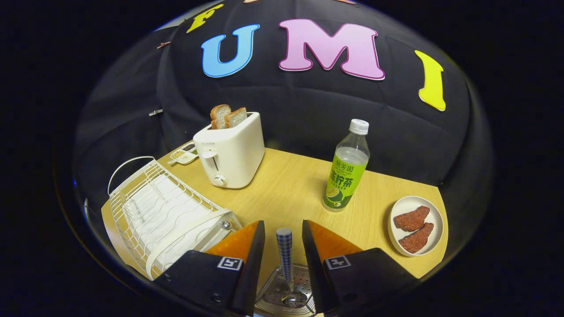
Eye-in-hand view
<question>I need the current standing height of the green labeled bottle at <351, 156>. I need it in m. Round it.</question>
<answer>Roughly 0.20 m.</answer>
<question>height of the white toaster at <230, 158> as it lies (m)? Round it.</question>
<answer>Roughly 0.16 m.</answer>
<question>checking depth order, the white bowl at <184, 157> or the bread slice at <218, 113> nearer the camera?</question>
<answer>The bread slice.</answer>
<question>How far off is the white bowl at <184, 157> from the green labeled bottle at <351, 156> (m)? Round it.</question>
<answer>Roughly 0.56 m.</answer>
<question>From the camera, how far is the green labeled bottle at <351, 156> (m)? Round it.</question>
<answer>Roughly 0.20 m.</answer>
